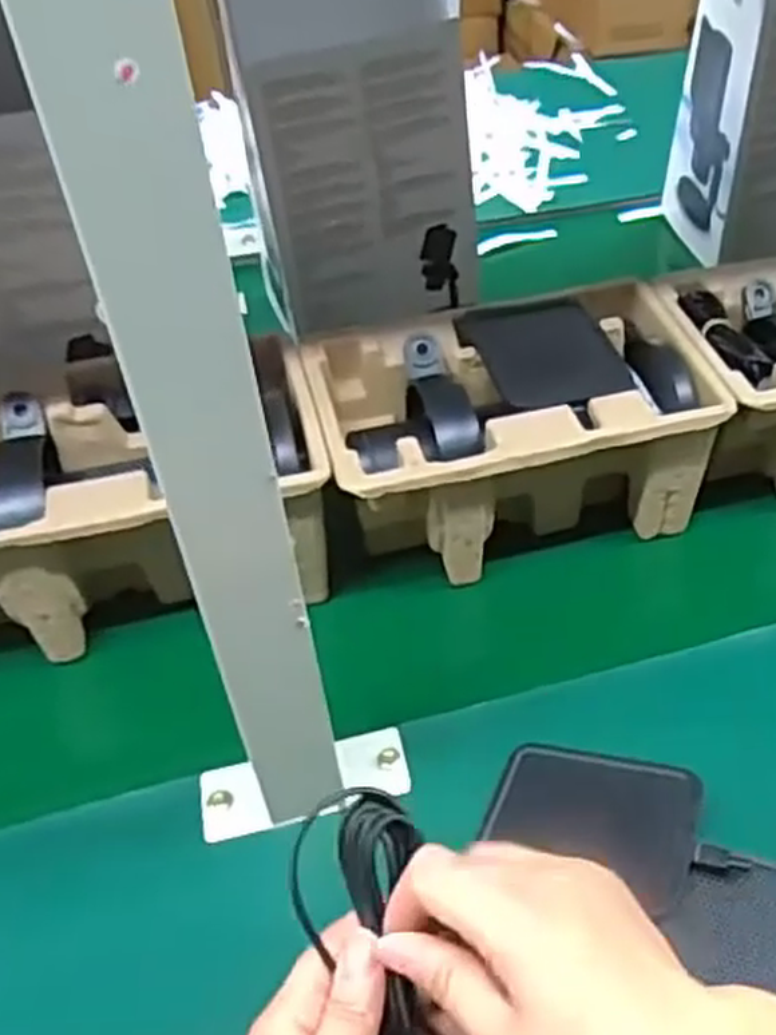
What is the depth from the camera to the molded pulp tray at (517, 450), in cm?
63.0
